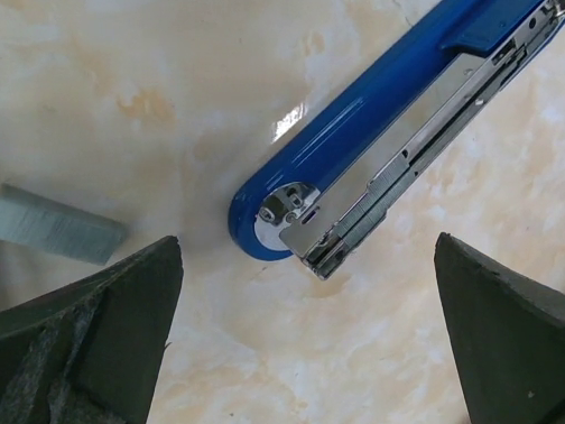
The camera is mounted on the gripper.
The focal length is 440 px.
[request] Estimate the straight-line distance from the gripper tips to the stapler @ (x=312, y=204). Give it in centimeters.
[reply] ~1.4 cm
